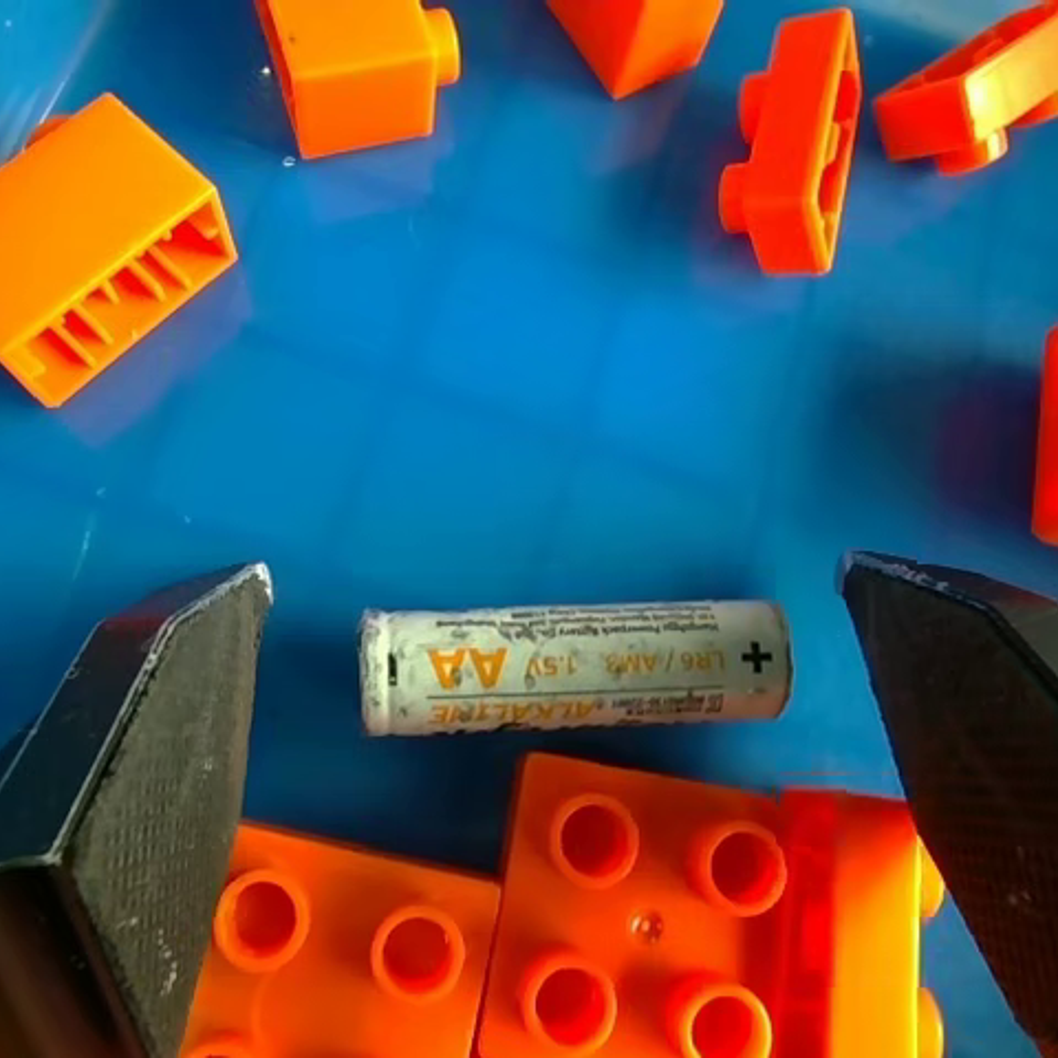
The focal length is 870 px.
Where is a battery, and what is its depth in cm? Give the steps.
Position in the image: (576, 668)
Edge pixels: (359, 674), (789, 660)
Size in pixels = sqrt((789 - 359)^2 + (674 - 660)^2) = 430 px
True size ≈ 4.7 cm
Distance from the camera = focal length * true size / size in pixels = 870 * 4.7 / 430 = 9.5 cm
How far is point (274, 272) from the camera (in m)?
0.11
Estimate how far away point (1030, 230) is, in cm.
12.6
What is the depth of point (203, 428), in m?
0.11
